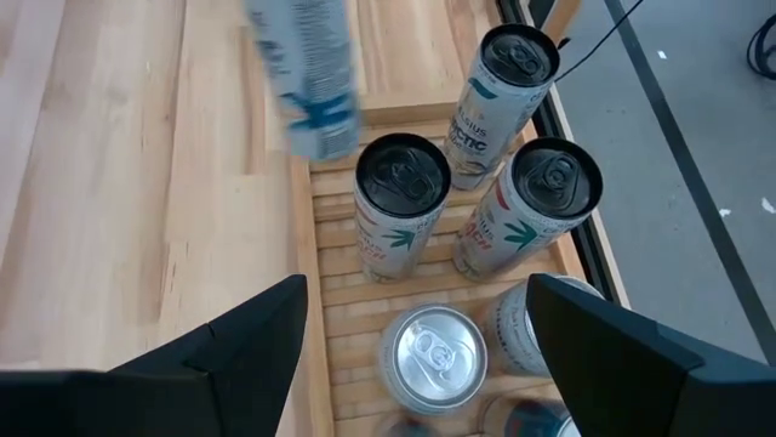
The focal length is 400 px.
The planar move that aligns the end effector with the held can seen at x=303, y=73 is 0.057 m left and 0.056 m up.
The forward distance from the fingertips along the gripper's pointing direction to the held can seen at x=303, y=73 is 0.143 m.
